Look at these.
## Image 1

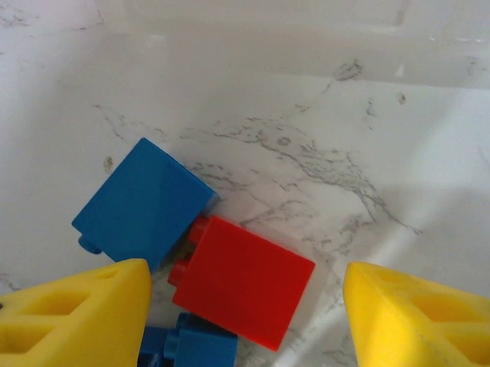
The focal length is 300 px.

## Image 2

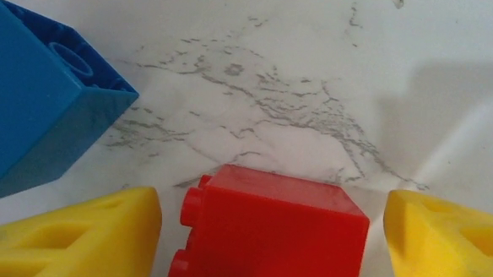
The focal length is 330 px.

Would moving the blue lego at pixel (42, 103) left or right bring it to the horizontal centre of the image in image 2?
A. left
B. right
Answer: B
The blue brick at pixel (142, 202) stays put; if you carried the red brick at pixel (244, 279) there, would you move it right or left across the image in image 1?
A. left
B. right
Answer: A
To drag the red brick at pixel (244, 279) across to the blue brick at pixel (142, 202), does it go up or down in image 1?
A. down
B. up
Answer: B
